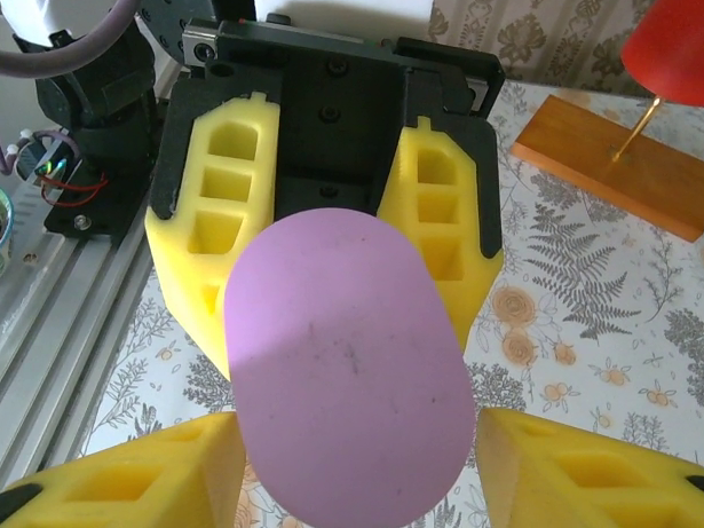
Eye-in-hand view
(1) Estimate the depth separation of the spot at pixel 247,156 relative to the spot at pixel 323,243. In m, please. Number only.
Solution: 0.026
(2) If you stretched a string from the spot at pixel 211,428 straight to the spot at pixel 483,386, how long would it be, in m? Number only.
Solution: 0.308
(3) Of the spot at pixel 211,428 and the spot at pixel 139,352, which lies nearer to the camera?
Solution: spot at pixel 211,428
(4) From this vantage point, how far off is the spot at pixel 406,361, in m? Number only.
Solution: 0.075
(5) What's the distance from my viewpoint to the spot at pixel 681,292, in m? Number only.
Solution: 0.421
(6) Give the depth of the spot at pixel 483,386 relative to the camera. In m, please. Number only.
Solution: 0.353
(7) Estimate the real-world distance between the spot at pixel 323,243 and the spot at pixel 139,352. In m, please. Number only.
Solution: 0.315
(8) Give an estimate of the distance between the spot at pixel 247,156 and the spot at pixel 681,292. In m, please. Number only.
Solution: 0.464
